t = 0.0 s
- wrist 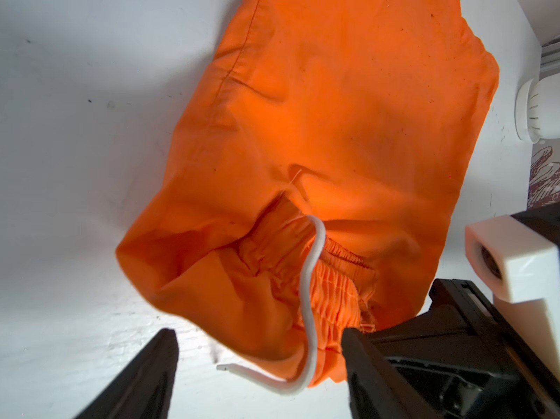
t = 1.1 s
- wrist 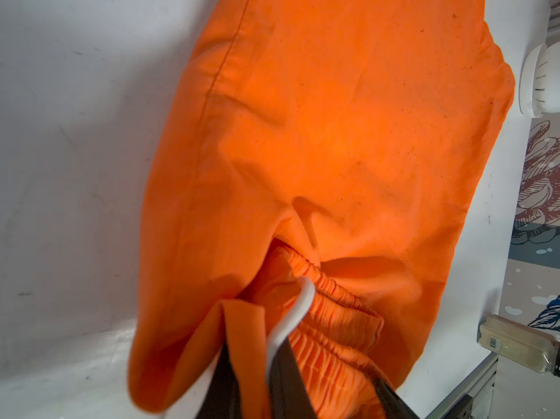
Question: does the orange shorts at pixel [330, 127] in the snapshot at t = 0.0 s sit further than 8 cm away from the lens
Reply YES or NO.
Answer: YES

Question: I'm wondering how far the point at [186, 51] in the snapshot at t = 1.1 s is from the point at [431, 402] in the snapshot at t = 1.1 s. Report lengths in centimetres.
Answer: 50.3

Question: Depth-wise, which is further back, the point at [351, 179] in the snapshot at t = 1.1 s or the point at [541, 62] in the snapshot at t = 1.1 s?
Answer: point at [541, 62] in the snapshot at t = 1.1 s

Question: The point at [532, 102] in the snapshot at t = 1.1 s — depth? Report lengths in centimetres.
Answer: 45.1

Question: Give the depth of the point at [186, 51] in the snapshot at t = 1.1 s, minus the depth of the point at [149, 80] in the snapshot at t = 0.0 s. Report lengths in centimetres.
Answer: -2.8

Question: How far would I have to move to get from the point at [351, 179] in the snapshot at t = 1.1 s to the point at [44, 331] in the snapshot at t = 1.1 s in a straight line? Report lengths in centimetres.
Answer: 17.2

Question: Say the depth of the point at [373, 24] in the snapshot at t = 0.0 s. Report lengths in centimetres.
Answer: 22.5

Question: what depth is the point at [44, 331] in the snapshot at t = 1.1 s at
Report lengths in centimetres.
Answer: 8.4

